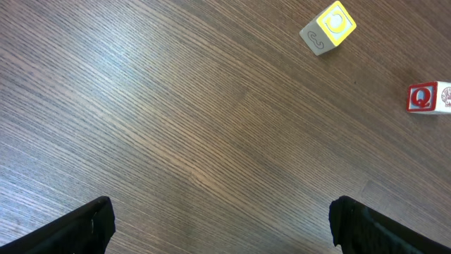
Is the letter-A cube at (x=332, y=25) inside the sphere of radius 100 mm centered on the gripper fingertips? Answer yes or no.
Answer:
No.
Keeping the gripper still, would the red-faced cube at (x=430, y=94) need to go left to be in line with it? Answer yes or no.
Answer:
Yes.
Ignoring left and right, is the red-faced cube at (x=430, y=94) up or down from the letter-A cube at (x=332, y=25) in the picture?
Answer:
Down.
